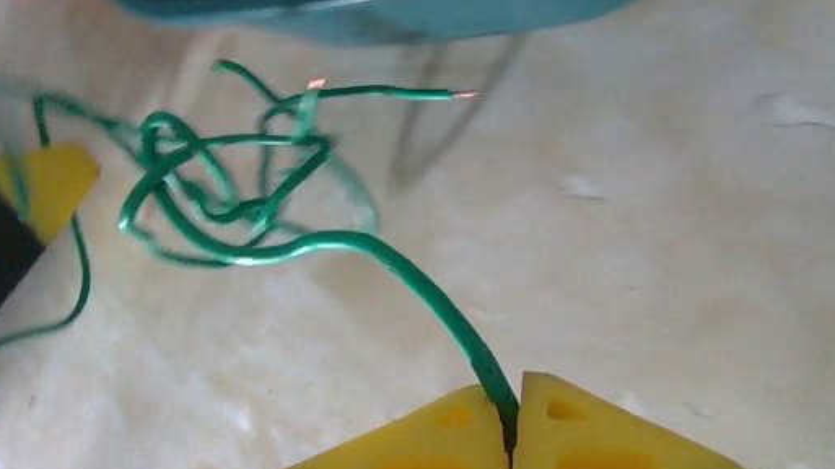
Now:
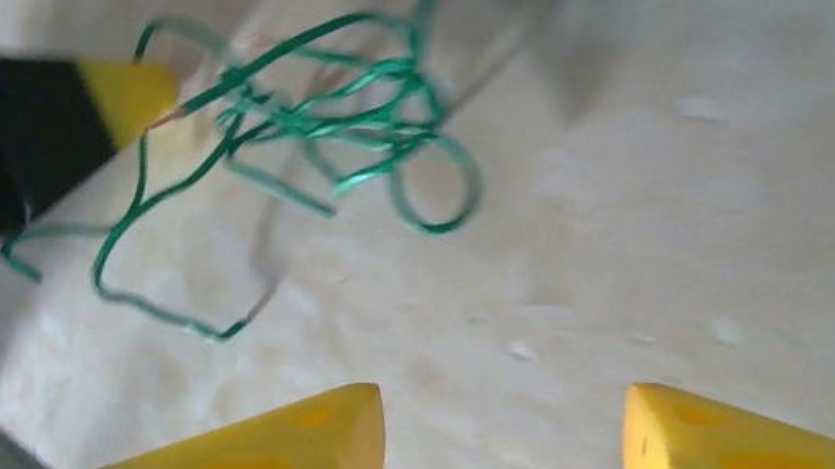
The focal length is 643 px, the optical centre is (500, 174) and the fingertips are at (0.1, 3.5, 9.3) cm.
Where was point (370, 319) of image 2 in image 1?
[301, 430]
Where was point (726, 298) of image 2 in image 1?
[631, 375]
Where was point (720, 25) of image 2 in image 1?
[592, 103]
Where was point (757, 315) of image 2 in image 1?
[662, 389]
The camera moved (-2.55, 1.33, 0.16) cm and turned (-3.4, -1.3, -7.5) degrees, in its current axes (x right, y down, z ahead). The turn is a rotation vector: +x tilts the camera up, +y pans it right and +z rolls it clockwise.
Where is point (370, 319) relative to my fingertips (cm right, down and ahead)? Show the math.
Match in image 1: (301, 430)
Lens distortion: small
Without the rotation = (301, 430) rotated by (3.4, 1.3, 7.5) degrees = (292, 359)
Disparity in x = 292 - 370 = -78 px
Pixels from centre = 292 - 500 = -208 px
Depth = (focal length × move right - pixels from centre × move ahead) / disparity = (643 × (-2.55) - (-208) × 0.16) / (-78) = (-1639.65 - (-33.28)) / (-78) = -1606.37 / (-78) = 20.6 cm
Right of the camera = (x - centre x) × depth / focal length = (370 - 500) × 20.6 / 643 = -4.2 cm
Down from the camera = (y - centre y) × depth / focal length = (319 - 174) × 20.6 / 643 = 4.6 cm
Offset = (right, down, depth) - fingertips = (-4.2, 4.6, 20.6) - (0.1, 3.5, 9.3) = (-4.3, 1.1, 11.3) cm
Between the fingers? no
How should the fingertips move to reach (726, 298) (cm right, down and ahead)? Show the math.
Match in image 1: (631, 375)
Lens distortion: small
Without the rotation = (631, 375) rotated by (3.4, 1.3, 7.5) degrees = (619, 351)
Disparity in x = 619 - 726 = -107 px
Pixels from centre = 619 - 500 = 119 px
Depth = (focal length × move right - pixels from centre × move ahead) / disparity = (643 × (-2.55) - 119 × 0.16) / (-107) = (-1639.65 - 19.04) / (-107) = -1658.69 / (-107) = 15.5 cm
Right of the camera = (x - centre x) × depth / focal length = (726 - 500) × 15.5 / 643 = 5.4 cm
Down from the camera = (y - centre y) × depth / focal length = (298 - 174) × 15.5 / 643 = 3.0 cm
Offset = (right, down, depth) - fingertips = (5.4, 3.0, 15.5) - (0.1, 3.5, 9.3) = (5.3, -0.5, 6.2) cm
Between the fingers? no
